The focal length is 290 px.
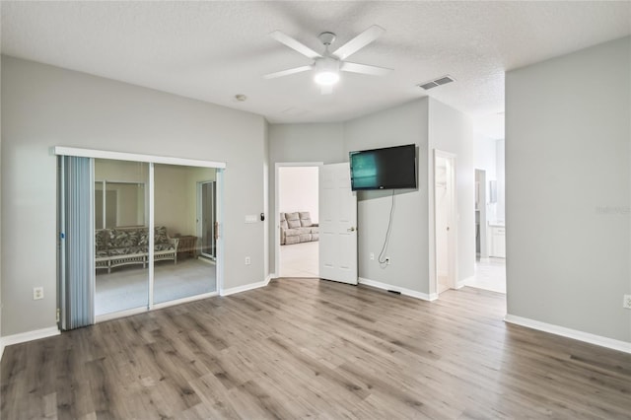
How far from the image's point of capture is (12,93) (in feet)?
9.55

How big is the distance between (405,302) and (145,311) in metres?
3.44

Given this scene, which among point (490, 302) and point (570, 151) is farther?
point (490, 302)

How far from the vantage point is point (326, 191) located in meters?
5.32

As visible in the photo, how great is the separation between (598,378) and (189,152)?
191 inches

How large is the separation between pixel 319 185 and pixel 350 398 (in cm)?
380

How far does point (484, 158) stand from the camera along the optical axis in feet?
21.7

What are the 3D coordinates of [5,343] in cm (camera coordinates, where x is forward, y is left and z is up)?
(282, 301, -130)

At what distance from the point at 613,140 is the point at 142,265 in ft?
17.5

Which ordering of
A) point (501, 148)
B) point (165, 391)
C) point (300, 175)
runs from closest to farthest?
point (165, 391), point (501, 148), point (300, 175)

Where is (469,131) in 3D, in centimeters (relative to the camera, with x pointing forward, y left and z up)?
(506, -269, 137)

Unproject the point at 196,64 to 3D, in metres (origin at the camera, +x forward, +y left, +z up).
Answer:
(3.14, 1.28, 1.57)

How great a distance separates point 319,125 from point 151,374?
4440mm

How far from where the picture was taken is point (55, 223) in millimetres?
3113

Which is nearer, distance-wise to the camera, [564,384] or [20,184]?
[564,384]

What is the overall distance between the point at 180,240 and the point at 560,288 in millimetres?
4639

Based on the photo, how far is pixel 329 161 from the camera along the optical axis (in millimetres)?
5398

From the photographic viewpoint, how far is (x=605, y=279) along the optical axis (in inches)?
109

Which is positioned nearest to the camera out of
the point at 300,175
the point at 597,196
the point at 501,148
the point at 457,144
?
the point at 597,196

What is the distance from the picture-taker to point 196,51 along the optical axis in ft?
9.45

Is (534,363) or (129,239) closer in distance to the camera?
(534,363)

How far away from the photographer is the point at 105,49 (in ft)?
9.25

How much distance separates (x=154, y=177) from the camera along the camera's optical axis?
3.83 meters
